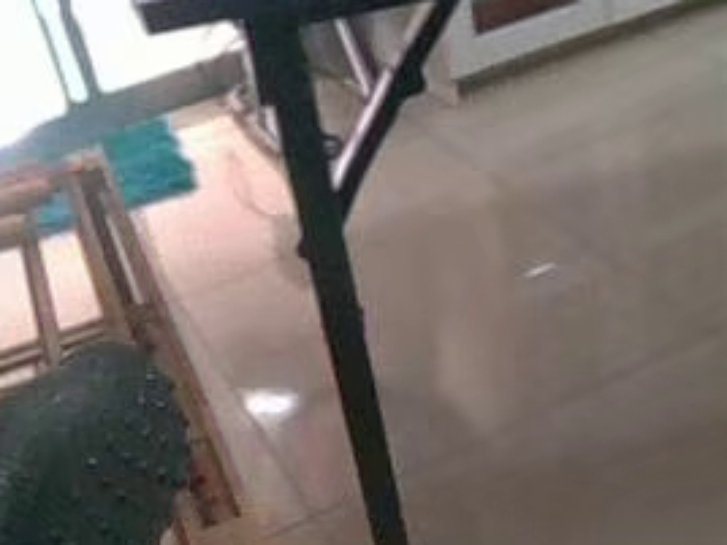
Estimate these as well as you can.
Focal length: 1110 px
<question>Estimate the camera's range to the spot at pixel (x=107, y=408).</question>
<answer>3.5 inches.</answer>
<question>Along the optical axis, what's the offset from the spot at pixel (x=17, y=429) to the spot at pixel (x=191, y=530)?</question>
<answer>21.2 inches.</answer>
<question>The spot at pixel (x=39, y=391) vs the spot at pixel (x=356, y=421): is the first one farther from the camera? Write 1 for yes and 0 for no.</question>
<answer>0</answer>
